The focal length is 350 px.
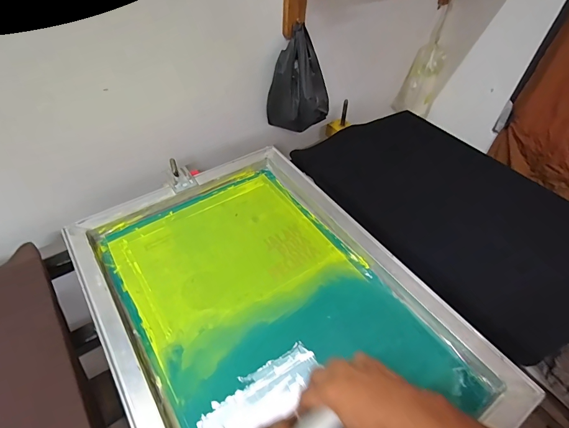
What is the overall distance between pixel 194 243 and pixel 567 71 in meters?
0.991

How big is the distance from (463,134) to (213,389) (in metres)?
1.116

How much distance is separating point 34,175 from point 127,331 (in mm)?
460

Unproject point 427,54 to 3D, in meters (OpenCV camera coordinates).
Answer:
(0.458, -0.510, 1.119)

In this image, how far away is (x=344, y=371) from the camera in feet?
1.187

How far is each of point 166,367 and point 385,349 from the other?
1.077ft

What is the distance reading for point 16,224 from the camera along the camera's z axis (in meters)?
0.777

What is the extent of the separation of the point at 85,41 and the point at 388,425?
83.3 cm

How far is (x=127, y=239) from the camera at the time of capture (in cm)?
66.7

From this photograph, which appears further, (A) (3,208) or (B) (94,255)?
(A) (3,208)

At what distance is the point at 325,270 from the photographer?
2.054 feet

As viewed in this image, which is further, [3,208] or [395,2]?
[395,2]

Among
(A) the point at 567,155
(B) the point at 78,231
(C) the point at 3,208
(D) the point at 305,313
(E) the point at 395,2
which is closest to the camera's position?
(D) the point at 305,313

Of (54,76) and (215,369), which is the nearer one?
(215,369)

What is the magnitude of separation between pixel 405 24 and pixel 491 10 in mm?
229

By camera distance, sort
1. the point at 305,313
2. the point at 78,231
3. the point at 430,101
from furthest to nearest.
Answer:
the point at 430,101 > the point at 78,231 > the point at 305,313

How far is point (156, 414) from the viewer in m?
0.444

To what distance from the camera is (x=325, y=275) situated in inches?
24.37

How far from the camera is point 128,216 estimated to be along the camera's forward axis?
680 millimetres

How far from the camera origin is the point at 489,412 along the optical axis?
0.466 meters

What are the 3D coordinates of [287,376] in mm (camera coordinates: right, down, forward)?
(5, 233, 501)

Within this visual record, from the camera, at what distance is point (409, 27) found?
108.6cm

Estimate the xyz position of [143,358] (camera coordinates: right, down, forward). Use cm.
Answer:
(-20.7, 21.1, 51.3)
